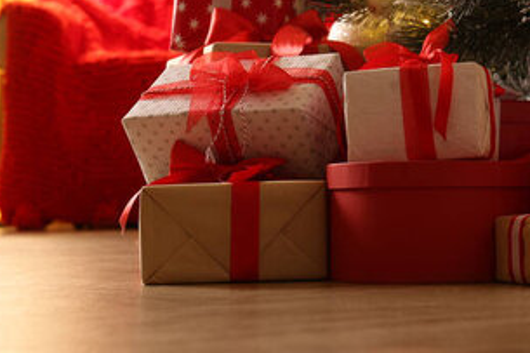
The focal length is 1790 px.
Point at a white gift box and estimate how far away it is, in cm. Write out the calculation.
Location: (251, 119)
Edges: (125, 129), (337, 115)
Size in pixels = √((337 - 125)² + (129 - 115)²) = 212 px
Physical size ≈ 25.8 cm
Depth = focal length × physical size / size in pixels = 1790 × 25.8 / 212 = 217.8 cm
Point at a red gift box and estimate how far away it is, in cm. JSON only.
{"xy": [426, 216], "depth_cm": 203.4}
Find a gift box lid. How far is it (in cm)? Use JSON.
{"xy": [440, 174], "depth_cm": 203.1}
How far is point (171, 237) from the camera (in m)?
2.064
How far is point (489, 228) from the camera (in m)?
2.045
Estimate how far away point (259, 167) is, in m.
2.122
